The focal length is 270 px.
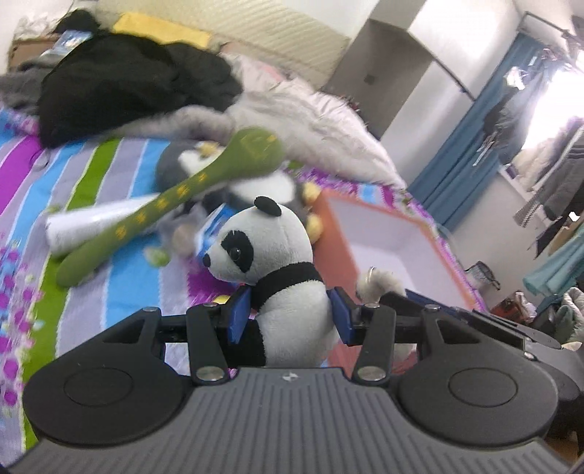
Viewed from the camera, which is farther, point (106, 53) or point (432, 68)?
point (432, 68)

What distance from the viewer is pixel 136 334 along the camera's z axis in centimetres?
7.8

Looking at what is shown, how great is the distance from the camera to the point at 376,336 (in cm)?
7.9

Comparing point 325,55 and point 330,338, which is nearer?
point 330,338

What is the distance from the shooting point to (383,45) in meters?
1.761

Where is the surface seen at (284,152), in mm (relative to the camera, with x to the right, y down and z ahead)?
(-14, -143, 496)

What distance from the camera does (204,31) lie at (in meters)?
1.365

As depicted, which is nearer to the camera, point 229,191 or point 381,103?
point 229,191

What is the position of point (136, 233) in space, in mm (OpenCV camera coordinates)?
(-216, 6, 338)

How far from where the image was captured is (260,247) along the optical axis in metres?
0.143

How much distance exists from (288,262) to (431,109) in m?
2.282

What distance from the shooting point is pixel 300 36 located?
1588 millimetres

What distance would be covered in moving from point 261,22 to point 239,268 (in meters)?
1.918

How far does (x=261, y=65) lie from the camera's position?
1.132 m

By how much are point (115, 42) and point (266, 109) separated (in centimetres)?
53.0

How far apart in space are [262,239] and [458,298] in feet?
1.738

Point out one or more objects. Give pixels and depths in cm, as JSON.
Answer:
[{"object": "black garment", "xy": [128, 88], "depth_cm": 43.6}, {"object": "black-and-white panda plush", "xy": [281, 270], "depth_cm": 14.5}, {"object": "long green plush", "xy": [175, 201], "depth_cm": 37.5}, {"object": "striped bedspread", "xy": [84, 183], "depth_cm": 37.9}]

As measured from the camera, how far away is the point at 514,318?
121.9 cm
